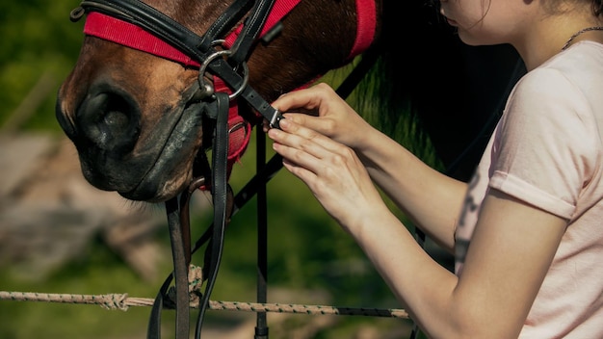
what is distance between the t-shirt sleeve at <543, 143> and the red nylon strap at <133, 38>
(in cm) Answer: 62.7 centimetres
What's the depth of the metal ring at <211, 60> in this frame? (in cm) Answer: 188.1 centimetres
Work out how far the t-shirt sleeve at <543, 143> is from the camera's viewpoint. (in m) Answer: 1.586 metres
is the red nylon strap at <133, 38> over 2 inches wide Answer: No
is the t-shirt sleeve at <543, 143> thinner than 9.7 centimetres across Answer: No
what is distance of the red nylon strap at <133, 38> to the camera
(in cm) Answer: 186.7 centimetres
